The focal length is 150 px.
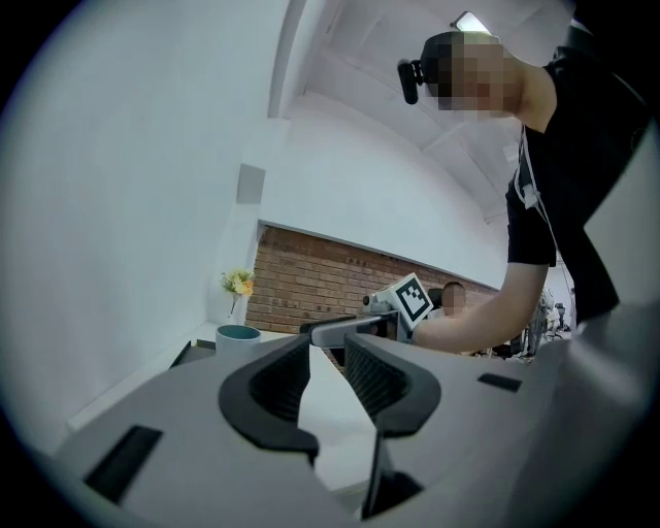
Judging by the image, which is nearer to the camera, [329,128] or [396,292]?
[396,292]

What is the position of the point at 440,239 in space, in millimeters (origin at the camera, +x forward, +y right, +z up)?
(1466, 1201, 249)

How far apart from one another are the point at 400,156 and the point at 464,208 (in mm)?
1365

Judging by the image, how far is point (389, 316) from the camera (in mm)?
207

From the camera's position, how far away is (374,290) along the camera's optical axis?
4.069ft

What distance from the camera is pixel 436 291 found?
121.8 centimetres

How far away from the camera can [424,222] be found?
4.549ft

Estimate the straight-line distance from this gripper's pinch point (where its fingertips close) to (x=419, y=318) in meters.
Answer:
0.155

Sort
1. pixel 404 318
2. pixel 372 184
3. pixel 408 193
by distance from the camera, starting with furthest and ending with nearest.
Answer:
pixel 408 193
pixel 372 184
pixel 404 318

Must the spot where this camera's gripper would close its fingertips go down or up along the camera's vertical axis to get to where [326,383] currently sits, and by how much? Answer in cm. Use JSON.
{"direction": "down", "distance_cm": 30.5}

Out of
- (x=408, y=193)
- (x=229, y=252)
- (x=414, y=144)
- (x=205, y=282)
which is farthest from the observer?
(x=414, y=144)

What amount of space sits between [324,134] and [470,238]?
2.324m

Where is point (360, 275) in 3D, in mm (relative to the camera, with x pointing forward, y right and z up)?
(1207, 242, -103)

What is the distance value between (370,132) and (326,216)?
1150mm

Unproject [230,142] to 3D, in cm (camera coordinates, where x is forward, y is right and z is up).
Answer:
(46.8, -39.6, 48.1)

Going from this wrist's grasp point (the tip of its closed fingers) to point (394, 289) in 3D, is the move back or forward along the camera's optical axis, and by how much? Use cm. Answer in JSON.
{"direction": "forward", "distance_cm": 10.0}

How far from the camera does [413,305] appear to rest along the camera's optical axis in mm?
207

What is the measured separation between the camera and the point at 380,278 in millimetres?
1270

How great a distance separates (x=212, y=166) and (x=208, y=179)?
0.050 meters

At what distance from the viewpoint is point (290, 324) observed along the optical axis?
3.212 ft

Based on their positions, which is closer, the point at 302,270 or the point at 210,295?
the point at 210,295

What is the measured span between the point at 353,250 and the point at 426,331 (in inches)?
39.47

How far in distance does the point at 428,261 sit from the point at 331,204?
3.474 ft

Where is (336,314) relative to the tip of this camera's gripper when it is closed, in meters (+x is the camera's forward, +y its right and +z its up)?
(0.992, 0.044, -0.321)

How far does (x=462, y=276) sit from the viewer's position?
160.7 centimetres

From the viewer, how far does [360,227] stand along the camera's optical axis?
1.107 metres

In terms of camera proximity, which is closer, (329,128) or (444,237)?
(329,128)
